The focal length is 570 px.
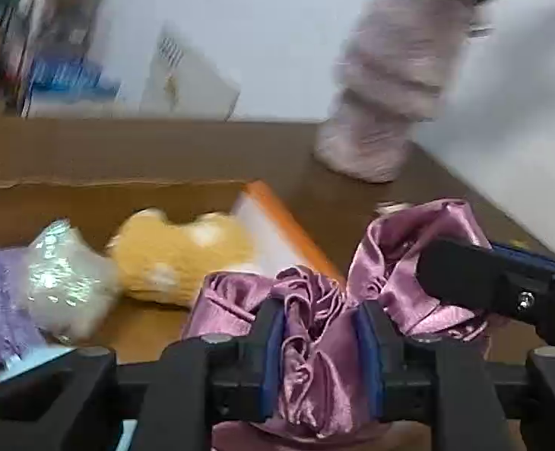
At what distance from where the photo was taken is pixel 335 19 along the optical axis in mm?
984

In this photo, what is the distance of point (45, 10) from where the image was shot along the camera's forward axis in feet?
5.783

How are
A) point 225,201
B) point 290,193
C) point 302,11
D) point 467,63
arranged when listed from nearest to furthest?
point 225,201 → point 290,193 → point 467,63 → point 302,11

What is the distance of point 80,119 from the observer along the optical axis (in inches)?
21.67

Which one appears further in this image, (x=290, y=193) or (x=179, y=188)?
(x=290, y=193)

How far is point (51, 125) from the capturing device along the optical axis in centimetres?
52.2

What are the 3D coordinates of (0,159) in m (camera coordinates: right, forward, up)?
(-0.240, 0.447, 0.052)

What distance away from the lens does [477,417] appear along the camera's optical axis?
74mm

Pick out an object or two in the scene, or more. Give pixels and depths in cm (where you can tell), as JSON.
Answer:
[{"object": "yellow plush", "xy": [175, 253], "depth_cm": 35.9}, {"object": "pink satin scrunchie", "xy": [319, 314]}, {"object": "sparkly pale ball", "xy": [65, 276], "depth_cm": 29.6}]

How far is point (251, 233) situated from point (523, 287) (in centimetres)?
27.0

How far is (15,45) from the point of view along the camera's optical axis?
1.836 m

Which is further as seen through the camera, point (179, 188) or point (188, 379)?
point (179, 188)

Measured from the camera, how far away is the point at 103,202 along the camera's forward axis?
361 millimetres

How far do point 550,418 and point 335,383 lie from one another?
0.229 feet

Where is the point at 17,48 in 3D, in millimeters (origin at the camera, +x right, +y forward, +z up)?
(-943, 1818, 610)

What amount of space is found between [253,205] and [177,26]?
1146mm

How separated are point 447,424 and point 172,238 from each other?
304 mm

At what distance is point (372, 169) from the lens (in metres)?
0.651
